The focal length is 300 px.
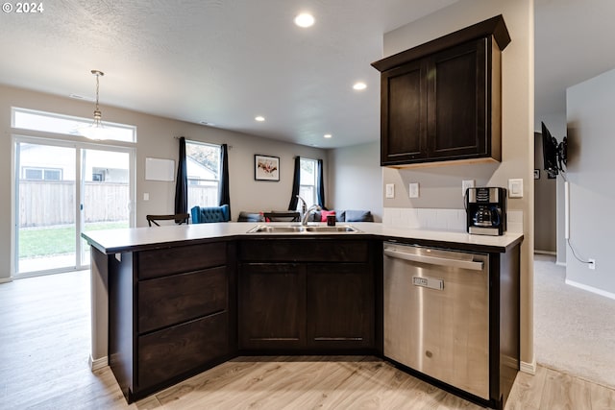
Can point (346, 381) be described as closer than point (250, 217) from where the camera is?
Yes

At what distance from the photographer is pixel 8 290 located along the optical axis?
3.65 meters

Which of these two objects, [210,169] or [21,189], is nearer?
[21,189]

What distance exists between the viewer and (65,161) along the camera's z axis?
4.55m

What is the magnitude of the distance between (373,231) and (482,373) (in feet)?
3.29

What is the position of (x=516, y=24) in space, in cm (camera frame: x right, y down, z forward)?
(138, -119, 197)

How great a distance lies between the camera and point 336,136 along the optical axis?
275 inches

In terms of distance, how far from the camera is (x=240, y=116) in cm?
527

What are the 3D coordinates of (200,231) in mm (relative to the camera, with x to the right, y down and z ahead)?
(-784, 197, 2186)

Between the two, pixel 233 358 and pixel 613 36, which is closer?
pixel 233 358

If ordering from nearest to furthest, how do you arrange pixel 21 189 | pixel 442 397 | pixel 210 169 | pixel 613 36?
pixel 442 397, pixel 613 36, pixel 21 189, pixel 210 169

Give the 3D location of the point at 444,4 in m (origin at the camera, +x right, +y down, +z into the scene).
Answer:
(1.01, -1.48, 2.20)

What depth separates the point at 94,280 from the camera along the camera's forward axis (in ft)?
6.32

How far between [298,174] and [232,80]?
4.17 meters

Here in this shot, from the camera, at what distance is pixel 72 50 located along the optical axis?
2.92 m

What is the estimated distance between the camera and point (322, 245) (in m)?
2.05

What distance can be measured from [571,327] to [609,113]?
103 inches

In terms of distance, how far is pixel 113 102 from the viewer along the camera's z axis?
450cm

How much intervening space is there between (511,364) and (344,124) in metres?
4.81

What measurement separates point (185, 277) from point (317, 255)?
85 centimetres

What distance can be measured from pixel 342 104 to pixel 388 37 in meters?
2.05

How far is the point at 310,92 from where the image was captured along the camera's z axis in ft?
13.5

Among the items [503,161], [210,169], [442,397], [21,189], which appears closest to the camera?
[442,397]
